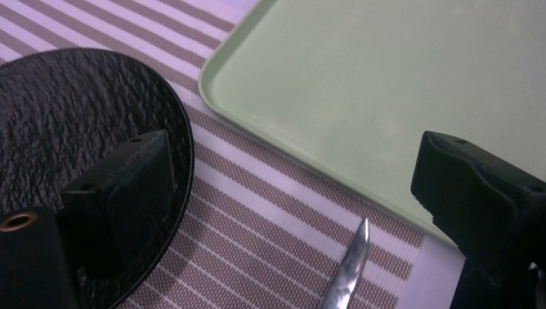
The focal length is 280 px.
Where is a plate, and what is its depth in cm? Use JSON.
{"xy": [70, 129], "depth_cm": 21.2}
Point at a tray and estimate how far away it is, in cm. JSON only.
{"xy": [388, 84], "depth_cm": 22.9}
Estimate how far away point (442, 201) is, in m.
0.085
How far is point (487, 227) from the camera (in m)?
0.071
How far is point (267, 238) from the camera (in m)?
0.189
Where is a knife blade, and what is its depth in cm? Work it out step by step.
Position in the image: (350, 271)
Opposite edges: (342, 262), (362, 271)
Size in pixels = √((362 − 342)² + (271 − 262)²) = 22 px
True size ≈ 1.4 cm
Depth = focal length × true size / size in pixels = 280 × 1.4 / 22 = 17.8 cm
